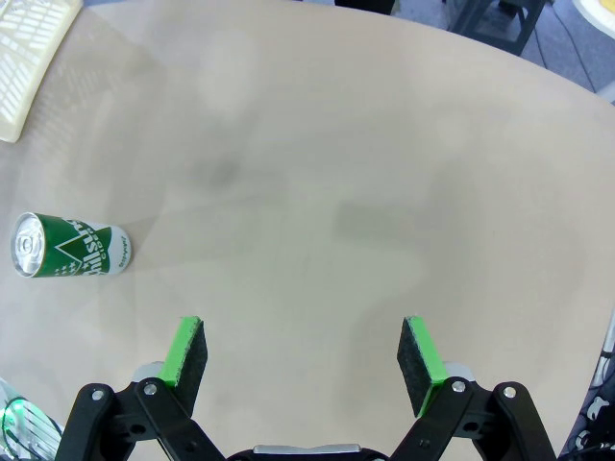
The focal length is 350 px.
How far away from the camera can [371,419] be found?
0.30 metres

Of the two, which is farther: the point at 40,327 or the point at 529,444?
the point at 40,327

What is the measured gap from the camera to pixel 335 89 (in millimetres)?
325

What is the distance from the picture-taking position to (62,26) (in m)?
0.36

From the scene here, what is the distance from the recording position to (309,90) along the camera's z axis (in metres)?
0.33

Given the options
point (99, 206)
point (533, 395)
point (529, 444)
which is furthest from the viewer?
point (99, 206)

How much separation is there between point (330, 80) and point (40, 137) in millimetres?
397

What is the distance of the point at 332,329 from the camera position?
313mm

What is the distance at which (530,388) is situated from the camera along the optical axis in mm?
288

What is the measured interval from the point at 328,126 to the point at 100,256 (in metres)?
0.25

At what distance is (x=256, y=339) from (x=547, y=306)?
0.29 m

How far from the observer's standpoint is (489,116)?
1.010ft

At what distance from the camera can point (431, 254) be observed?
1.009 ft

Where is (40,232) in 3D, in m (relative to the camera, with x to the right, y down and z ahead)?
(-0.205, -0.004, 0.209)

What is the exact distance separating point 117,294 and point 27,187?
224 millimetres

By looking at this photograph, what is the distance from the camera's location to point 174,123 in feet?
1.12

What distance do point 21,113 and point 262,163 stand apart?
0.40m

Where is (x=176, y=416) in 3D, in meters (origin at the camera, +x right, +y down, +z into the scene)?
(-0.034, 0.046, 0.077)

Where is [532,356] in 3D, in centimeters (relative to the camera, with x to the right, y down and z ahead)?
(22.8, 12.2, 29.0)

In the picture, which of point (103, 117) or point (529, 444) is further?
point (103, 117)

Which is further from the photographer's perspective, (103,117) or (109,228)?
(103,117)

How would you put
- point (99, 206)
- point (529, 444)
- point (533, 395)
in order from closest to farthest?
point (529, 444) → point (533, 395) → point (99, 206)

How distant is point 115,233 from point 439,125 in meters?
0.34
